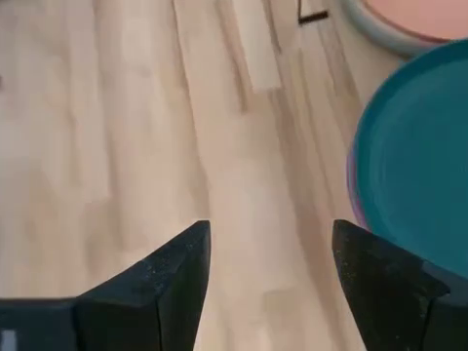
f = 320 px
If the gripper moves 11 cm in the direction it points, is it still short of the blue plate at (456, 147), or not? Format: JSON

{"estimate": true}

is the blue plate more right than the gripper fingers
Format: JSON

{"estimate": true}

